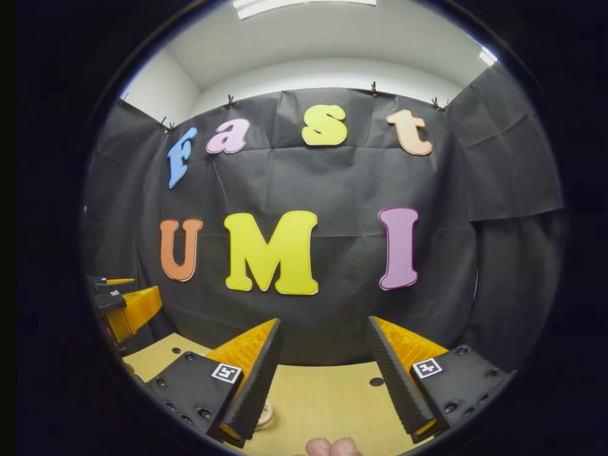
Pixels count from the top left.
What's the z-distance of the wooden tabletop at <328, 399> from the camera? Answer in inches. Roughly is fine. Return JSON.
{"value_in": 17}

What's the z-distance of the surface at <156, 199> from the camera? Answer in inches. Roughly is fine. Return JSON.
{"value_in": 33}

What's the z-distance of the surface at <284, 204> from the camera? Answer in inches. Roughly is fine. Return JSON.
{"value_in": 29}

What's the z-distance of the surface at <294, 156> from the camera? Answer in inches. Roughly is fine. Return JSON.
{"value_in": 30}

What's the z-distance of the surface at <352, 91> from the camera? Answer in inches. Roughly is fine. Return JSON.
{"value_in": 31}

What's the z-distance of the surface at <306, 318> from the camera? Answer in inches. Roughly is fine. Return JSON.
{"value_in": 26}

